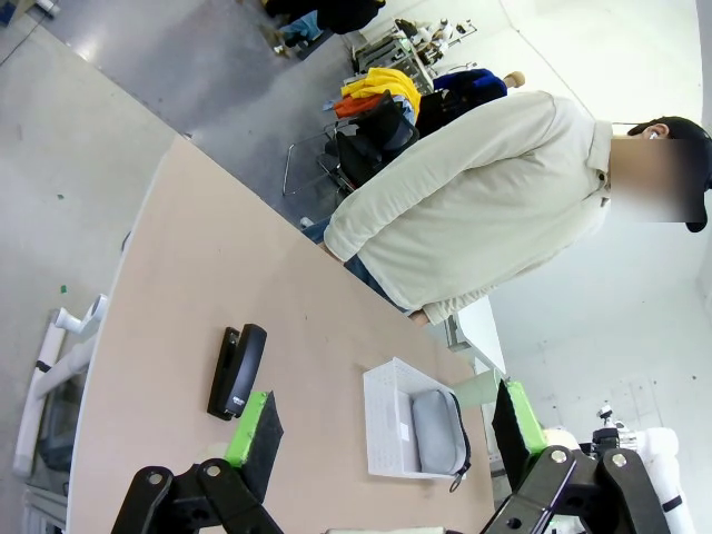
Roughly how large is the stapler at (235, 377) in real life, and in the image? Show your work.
True span ~ 12.2 cm
Endpoints: (225, 420), (248, 323)
Apparent span = sqrt((248 - 225)**2 + (420 - 323)**2) = 100 px
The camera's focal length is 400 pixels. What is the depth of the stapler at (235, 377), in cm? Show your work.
Depth = focal length * true span / apparent span = 400 * 12.2 / 100 = 48.8 cm
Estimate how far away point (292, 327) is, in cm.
63.3
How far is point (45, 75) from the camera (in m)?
1.091
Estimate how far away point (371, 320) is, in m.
0.859
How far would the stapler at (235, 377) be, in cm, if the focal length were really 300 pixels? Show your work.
Depth = focal length * true span / apparent span = 300 * 12.2 / 100 = 36.6 cm
